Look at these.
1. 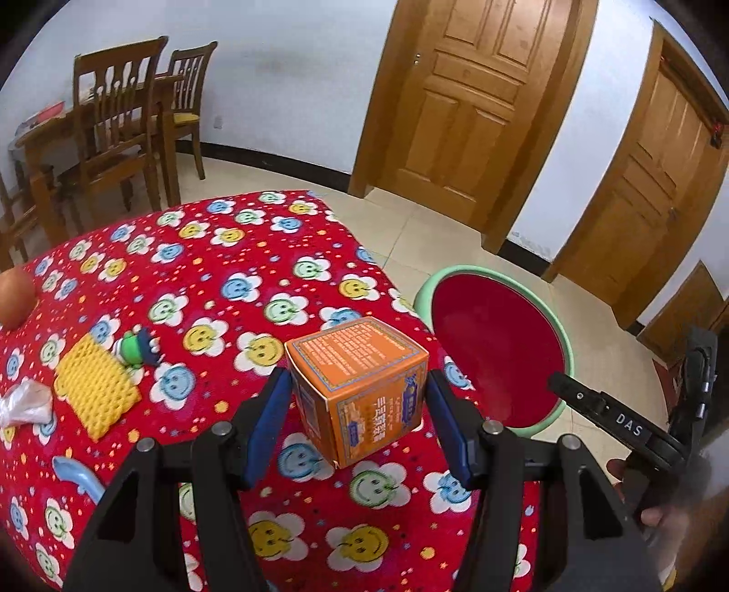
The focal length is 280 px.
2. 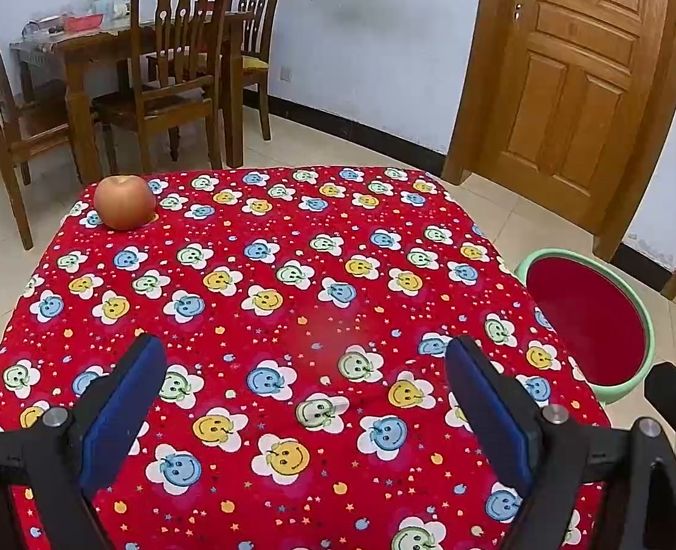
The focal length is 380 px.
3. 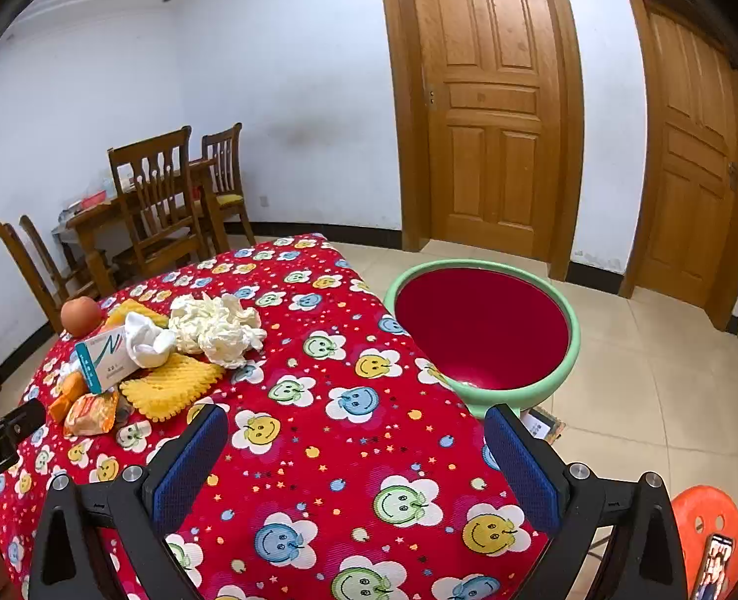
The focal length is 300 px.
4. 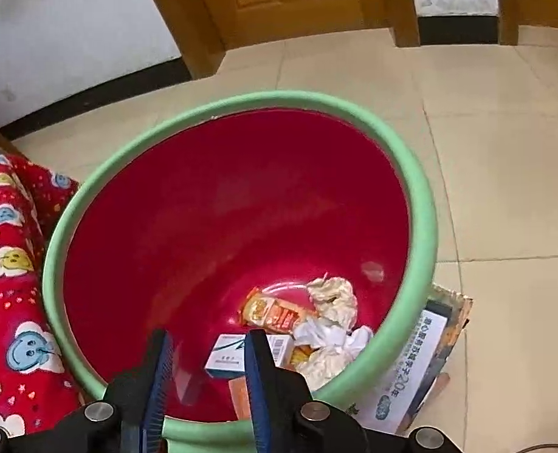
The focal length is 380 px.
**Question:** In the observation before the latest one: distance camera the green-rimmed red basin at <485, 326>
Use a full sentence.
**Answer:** The depth of the green-rimmed red basin at <485, 326> is 0.476 m.

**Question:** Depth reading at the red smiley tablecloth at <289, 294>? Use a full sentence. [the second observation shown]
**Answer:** The z-distance from the camera to the red smiley tablecloth at <289, 294> is 0.354 m.

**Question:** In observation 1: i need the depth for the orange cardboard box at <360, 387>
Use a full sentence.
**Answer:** The distance from the camera to the orange cardboard box at <360, 387> is 0.091 m.

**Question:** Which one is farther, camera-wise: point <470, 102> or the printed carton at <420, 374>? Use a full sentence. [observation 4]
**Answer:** Of point <470, 102> and the printed carton at <420, 374>, the more distant from the viewpoint is point <470, 102>.

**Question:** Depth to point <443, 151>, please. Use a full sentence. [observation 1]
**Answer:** Point <443, 151> is at a depth of 1.476 m.

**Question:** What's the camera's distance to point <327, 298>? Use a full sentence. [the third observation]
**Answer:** From where the picture was taken, point <327, 298> is about 0.343 m away.

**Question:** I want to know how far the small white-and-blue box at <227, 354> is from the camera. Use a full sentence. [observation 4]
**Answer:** The image puts the small white-and-blue box at <227, 354> at a depth of 0.386 m.

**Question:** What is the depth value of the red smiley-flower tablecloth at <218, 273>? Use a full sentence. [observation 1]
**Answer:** The distance from the camera to the red smiley-flower tablecloth at <218, 273> is 0.246 m.

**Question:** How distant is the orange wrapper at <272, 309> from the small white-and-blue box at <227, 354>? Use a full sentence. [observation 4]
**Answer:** Between the small white-and-blue box at <227, 354> and the orange wrapper at <272, 309>, the distance is 0.072 m.

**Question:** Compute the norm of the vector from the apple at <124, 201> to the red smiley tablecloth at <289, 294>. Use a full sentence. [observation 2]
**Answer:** The estimated distance from the red smiley tablecloth at <289, 294> to the apple at <124, 201> is 0.222 m.

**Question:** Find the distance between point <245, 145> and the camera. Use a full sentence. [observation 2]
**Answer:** Point <245, 145> lies at roughly 1.889 m from the camera.

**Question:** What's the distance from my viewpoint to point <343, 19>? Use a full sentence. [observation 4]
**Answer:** From the lens, point <343, 19> is about 1.459 m away.

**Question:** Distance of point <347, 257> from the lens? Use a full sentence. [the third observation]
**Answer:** From where the picture was taken, point <347, 257> is about 1.839 m away.

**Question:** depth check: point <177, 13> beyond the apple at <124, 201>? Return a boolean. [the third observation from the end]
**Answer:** True

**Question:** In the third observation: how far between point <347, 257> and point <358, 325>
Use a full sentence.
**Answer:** The distance of point <347, 257> from point <358, 325> is about 1.575 m.

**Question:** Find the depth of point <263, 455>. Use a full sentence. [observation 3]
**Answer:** In camera coordinates, point <263, 455> has a depth of 0.177 m.

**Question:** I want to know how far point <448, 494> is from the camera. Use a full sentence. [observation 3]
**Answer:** The camera sees point <448, 494> at a depth of 0.146 m.

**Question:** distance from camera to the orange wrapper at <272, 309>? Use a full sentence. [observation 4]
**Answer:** From the lens, the orange wrapper at <272, 309> is about 0.419 m away.

